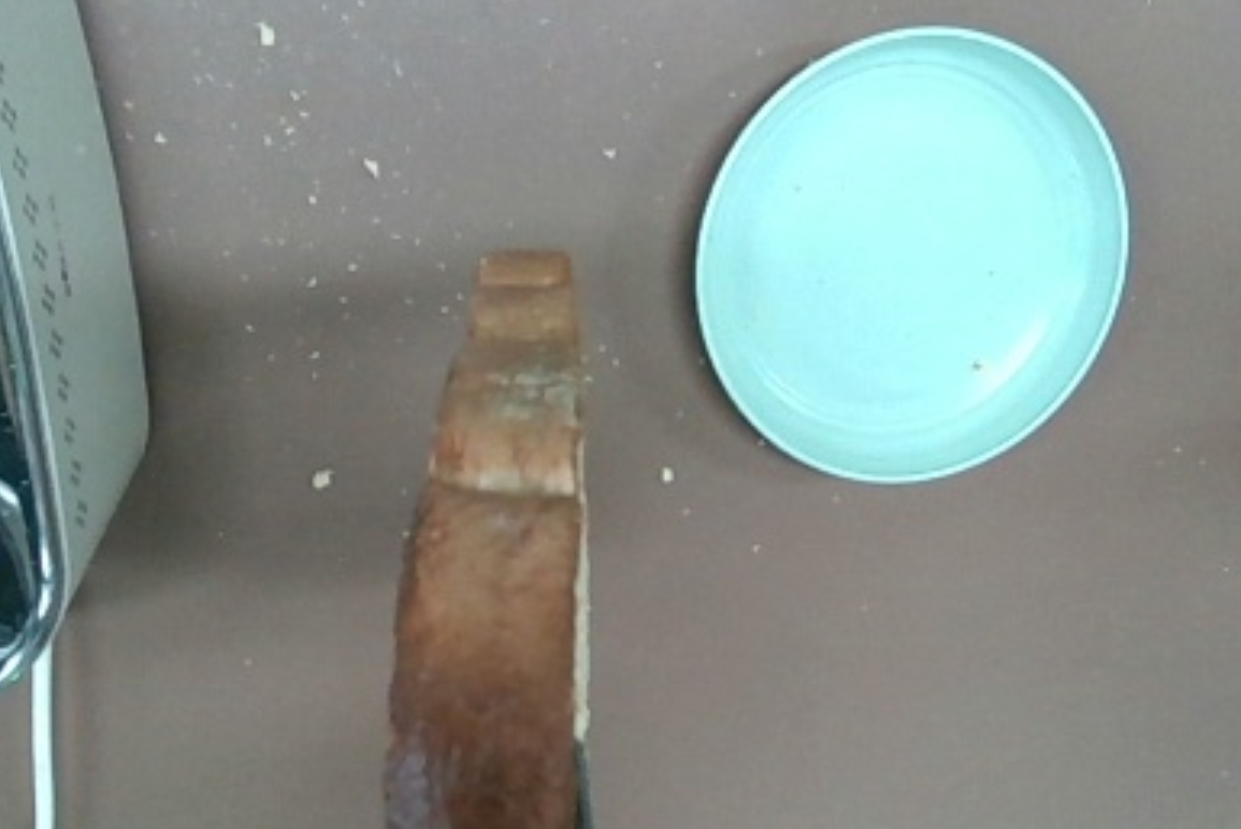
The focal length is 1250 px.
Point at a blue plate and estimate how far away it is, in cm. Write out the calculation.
Location: (917, 211)
Edges: (912, 30), (912, 479)
Size in the image = 479 - 30 = 449 px
Real size ≈ 19.7 cm
Depth = focal length × real size / size in the image = 1250 × 19.7 / 449 = 54.8 cm
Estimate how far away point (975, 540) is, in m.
0.599
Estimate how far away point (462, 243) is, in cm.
52.1
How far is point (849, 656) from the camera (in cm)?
60.2
